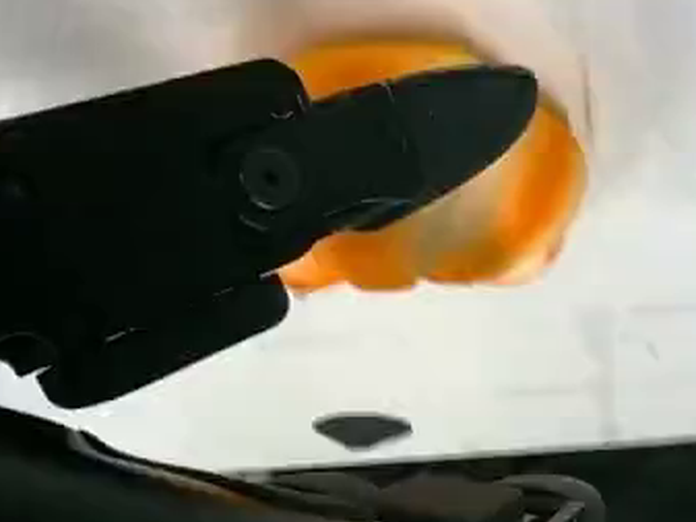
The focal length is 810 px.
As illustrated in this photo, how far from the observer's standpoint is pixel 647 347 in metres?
0.36

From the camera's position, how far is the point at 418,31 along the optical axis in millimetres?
196

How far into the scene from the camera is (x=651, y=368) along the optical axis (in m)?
0.38

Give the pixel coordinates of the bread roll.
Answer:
[496, 217]

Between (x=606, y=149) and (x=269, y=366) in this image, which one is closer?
(x=606, y=149)

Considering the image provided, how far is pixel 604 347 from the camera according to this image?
0.36m

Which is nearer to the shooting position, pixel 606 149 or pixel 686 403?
pixel 606 149

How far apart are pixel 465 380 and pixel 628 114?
21.6 centimetres

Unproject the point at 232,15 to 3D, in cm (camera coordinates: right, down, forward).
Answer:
(-2.6, -5.6, 19.7)

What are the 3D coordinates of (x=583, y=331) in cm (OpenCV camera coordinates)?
(10.3, 3.1, 34.7)

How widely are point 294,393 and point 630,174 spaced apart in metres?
0.24

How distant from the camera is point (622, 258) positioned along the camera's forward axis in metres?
0.29

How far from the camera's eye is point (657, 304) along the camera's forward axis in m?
0.32

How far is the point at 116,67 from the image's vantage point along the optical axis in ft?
0.71

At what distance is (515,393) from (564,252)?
15.3 cm

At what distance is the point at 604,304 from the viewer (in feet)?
1.06
